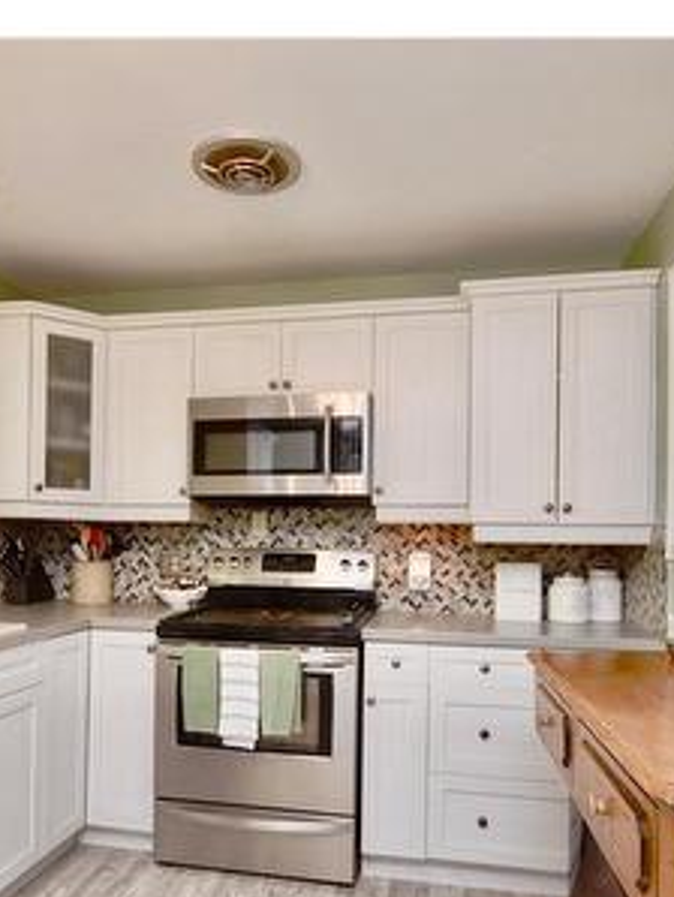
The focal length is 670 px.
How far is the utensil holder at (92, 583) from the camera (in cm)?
311.0
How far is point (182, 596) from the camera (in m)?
2.967
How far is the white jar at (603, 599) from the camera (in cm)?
266.2
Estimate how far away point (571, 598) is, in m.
2.637
